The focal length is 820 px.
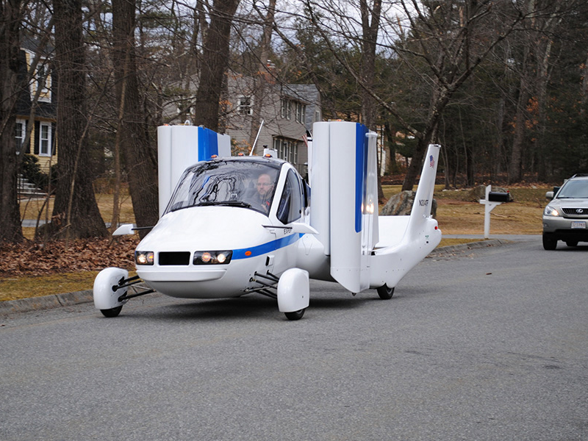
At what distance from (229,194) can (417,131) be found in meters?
19.6

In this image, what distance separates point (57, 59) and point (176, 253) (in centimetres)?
1068

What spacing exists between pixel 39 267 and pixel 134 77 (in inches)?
240

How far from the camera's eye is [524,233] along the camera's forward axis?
29967 millimetres

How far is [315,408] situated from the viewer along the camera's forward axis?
5530 mm

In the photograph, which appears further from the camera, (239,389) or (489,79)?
(489,79)

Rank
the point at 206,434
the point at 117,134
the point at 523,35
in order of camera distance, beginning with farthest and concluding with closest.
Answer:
the point at 523,35
the point at 117,134
the point at 206,434

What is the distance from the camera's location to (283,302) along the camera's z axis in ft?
30.4

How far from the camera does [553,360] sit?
722 centimetres

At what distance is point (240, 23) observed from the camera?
18940mm

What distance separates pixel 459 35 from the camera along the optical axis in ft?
78.1

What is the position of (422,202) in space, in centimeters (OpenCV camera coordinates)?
(199, -28, 1261)

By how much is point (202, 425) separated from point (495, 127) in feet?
196

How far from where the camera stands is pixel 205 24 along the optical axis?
21.0m

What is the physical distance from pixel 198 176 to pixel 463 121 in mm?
49334

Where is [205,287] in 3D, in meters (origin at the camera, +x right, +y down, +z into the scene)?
(-0.98, 0.74, 9.07)

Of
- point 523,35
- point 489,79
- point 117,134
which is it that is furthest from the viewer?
point 489,79

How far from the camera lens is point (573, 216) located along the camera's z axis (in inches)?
825

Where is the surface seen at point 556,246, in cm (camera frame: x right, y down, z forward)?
(735, 73, 2279)

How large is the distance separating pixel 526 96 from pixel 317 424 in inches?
2285

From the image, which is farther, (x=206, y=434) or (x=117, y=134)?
(x=117, y=134)

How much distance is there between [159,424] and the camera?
16.8 feet

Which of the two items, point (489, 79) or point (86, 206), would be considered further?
point (489, 79)
